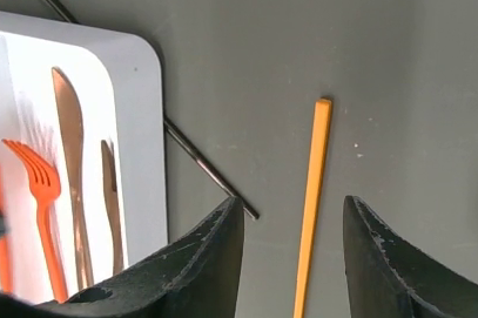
Q: What's the lateral misalignment of the copper knife located at <67, 103> relative to the jaws (cm)? Round it. Write numbers in words.
A: thirteen centimetres left
Q: What's the lateral misalignment of the orange fork located at <44, 185> relative to the jaws (cm)? Round it. Write numbers in words.
A: sixteen centimetres left
Q: What's the fingertip-to-target distance if the target is the orange stick located at <323, 107> (cm)? Round it. Write numbers in words.
A: seven centimetres
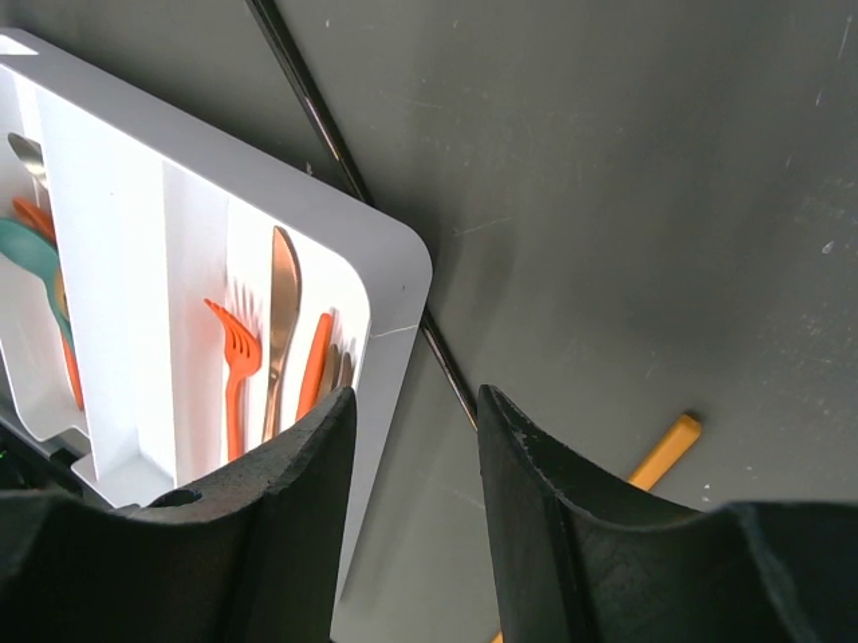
Q: What's the lateral misalignment of the copper knife located at <284, 260> relative to the jaws (cm)? Round it. Write numbers in words.
A: five centimetres left
Q: What's the lateral misalignment of the orange fork located at <243, 351> relative to the jaws (cm)? Round it. Write numbers in words.
A: eight centimetres left
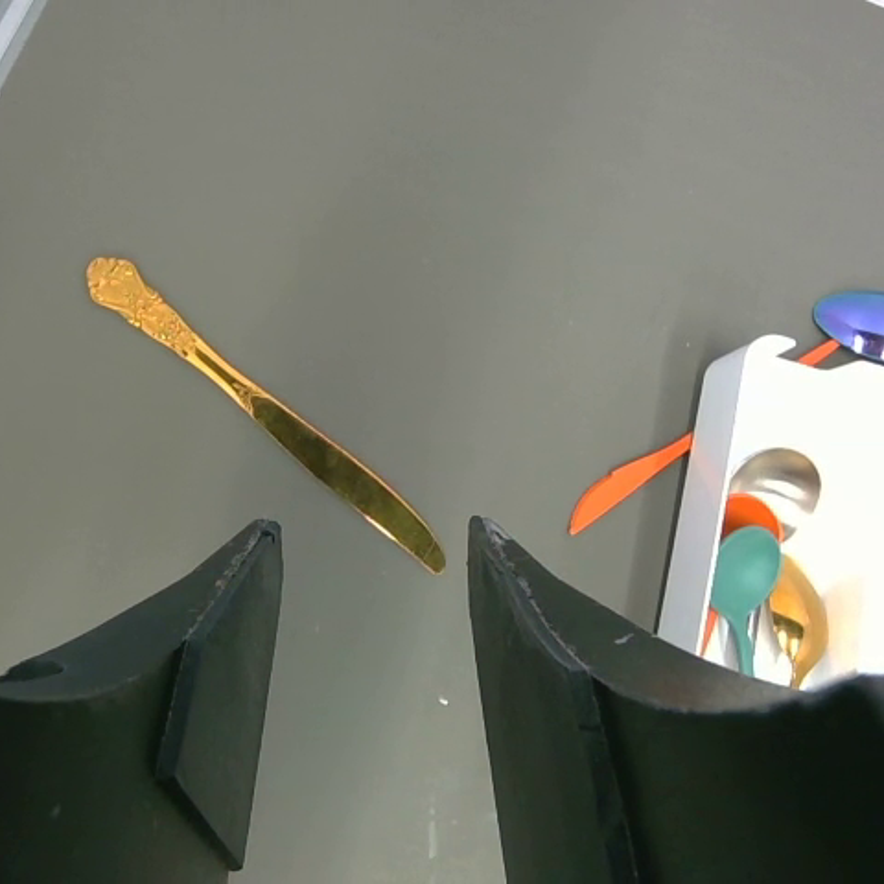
Q: What's the lateral misalignment of the orange utensil located at <625, 479> relative to the jaws (cm)? Round it. Write numbers in words.
A: thirteen centimetres right
Q: What's the lateral misalignment of the teal spoon relative to the jaws (cm)? Round it. Write numbers in words.
A: seventeen centimetres right
